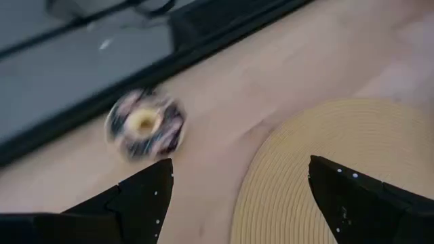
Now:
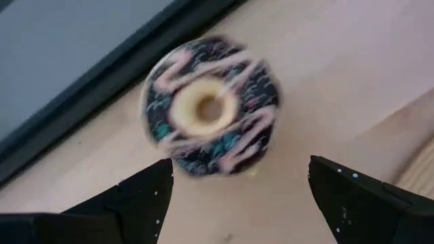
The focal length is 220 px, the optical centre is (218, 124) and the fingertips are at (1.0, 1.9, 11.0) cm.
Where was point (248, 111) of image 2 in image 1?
[167, 123]
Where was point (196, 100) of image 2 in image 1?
[139, 119]
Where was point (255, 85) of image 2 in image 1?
[171, 111]
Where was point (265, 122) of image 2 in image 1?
[175, 127]
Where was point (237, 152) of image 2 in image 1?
[160, 143]
